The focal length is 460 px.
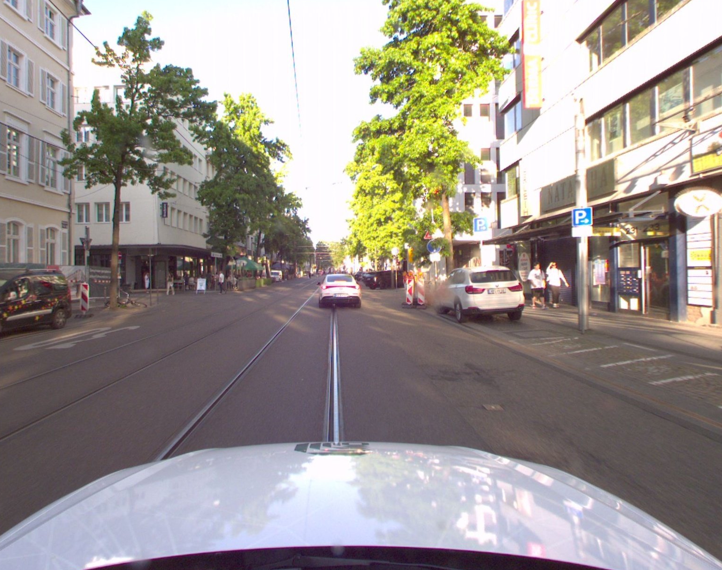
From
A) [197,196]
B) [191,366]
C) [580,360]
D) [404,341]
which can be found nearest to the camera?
[191,366]

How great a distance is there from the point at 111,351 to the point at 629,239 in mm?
15021

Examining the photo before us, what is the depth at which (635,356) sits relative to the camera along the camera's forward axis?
8437 millimetres

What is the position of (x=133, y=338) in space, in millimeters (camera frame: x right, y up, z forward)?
(-5576, -1272, 10698)

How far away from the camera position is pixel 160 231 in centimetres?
3544

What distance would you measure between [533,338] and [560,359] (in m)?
2.49

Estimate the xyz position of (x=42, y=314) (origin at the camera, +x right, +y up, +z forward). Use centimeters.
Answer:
(-929, -83, 1254)

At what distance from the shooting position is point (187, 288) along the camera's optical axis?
38509mm

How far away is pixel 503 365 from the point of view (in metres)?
7.71

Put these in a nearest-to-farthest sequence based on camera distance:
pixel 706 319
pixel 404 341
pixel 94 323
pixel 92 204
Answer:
pixel 404 341
pixel 706 319
pixel 94 323
pixel 92 204

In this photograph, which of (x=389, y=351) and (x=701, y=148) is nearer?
(x=389, y=351)

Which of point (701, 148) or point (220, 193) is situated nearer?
point (701, 148)

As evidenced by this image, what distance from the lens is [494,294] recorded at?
13896 millimetres

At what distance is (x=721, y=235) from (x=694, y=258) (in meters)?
1.00

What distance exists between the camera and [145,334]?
11442 mm

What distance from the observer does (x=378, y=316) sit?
51.7ft

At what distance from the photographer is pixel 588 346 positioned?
31.3 ft

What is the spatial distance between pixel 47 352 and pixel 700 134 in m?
15.5

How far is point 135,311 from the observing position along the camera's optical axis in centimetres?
1904

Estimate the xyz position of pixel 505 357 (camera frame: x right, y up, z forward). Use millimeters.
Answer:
(2555, -1280, 8520)

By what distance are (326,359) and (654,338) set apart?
279 inches

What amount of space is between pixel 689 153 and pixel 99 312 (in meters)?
20.5

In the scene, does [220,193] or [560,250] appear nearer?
[560,250]
